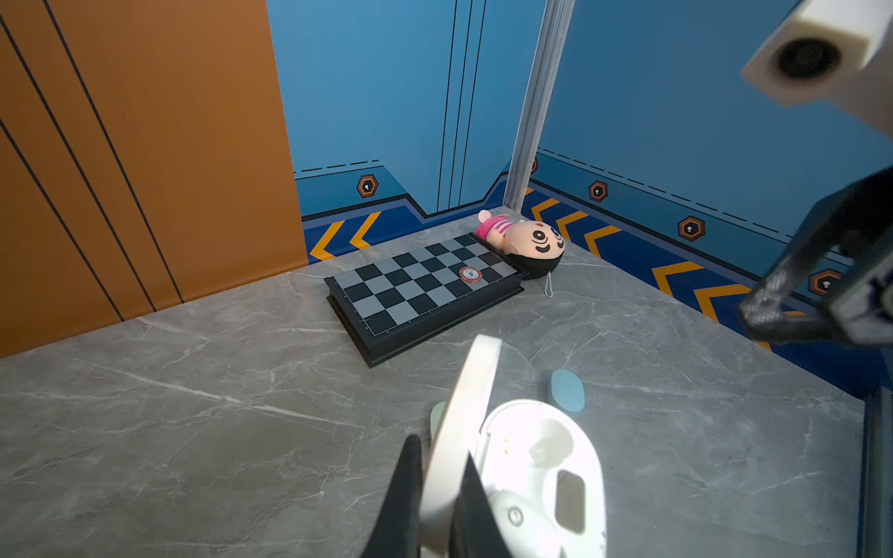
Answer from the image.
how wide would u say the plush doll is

7.9 cm

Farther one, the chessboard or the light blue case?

the chessboard

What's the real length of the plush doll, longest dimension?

18.3 cm

